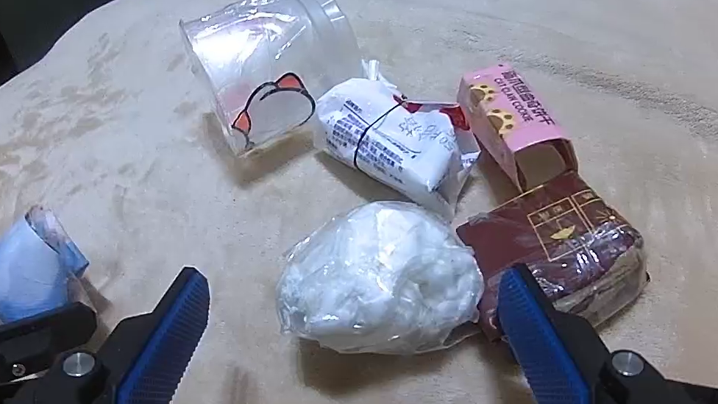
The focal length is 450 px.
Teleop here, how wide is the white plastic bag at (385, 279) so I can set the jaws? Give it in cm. approx. 5.8 centimeters
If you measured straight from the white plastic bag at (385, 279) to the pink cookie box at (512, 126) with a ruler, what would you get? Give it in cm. approx. 7.9 centimeters
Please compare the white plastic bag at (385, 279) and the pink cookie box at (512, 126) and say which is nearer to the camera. the white plastic bag
